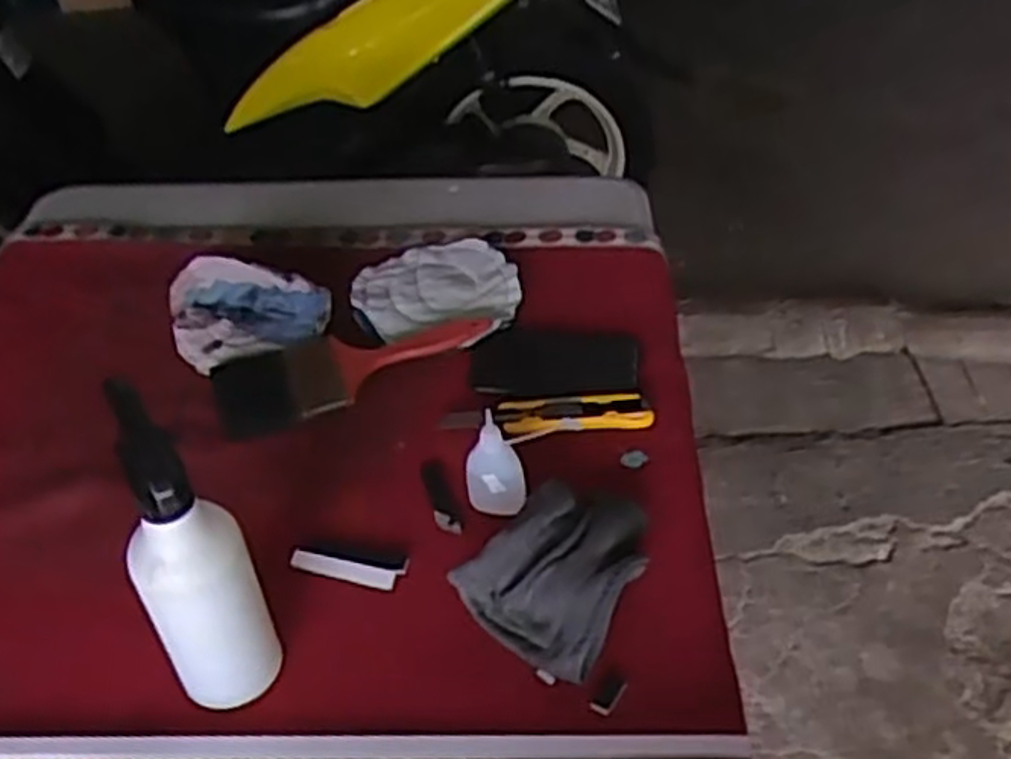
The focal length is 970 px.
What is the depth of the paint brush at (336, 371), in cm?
90.0
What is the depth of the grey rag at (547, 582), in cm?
70.6
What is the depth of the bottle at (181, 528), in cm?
60.4
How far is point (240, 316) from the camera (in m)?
0.88
